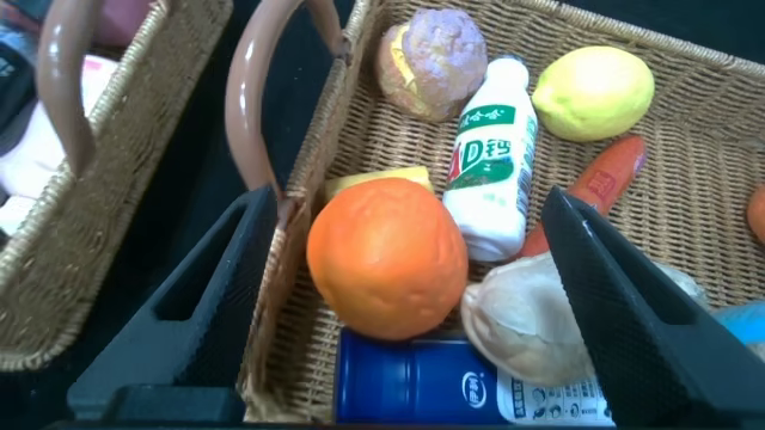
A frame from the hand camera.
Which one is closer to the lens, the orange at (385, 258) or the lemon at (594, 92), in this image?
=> the orange
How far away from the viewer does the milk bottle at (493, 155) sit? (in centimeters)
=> 23.0 centimeters
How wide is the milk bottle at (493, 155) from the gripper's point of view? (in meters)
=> 0.048 meters
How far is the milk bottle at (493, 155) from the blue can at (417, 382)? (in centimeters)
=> 13.4 centimeters
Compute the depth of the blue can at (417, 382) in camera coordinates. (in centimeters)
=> 17.2 centimeters
